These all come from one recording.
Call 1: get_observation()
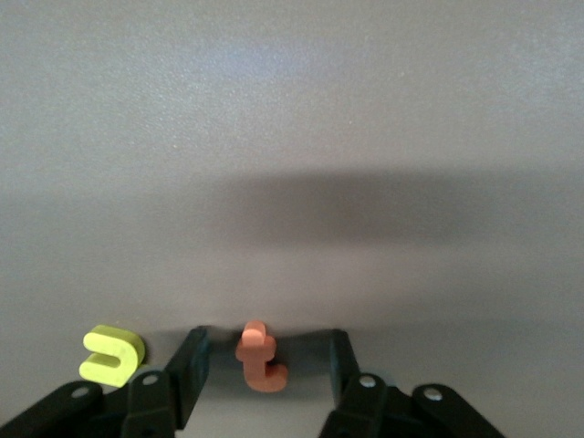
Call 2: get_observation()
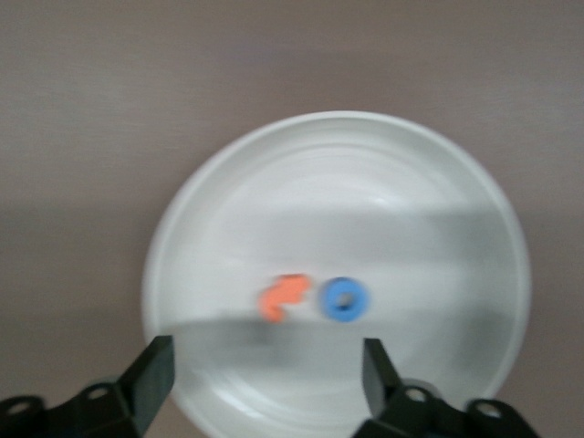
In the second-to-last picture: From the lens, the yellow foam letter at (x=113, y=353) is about 150 mm away.
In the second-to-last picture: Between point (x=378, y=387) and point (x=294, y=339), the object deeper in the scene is point (x=294, y=339).
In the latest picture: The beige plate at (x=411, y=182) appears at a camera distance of 191 mm.
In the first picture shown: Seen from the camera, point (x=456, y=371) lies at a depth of 156 mm.
